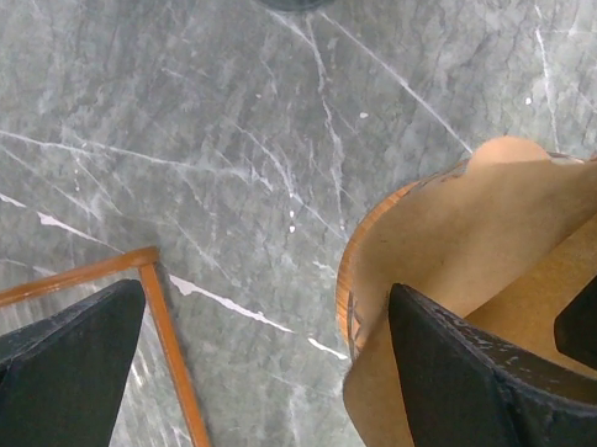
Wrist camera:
the surface at (558, 344) vs the surface at (360, 40) nearer camera = surface at (558, 344)
range to the surface at (538, 101) (centimeters) = 32.4
depth of the surface at (593, 312) (centimeters) = 14.2
the surface at (149, 81) depth (from camera) (centimeters) = 35.5
the surface at (269, 19) to the surface at (90, 15) straight line (centimeters) = 13.7
the surface at (269, 19) z distance from camera (centimeters) = 34.3
dist the surface at (538, 101) to the surface at (360, 40) (centimeters) = 12.5
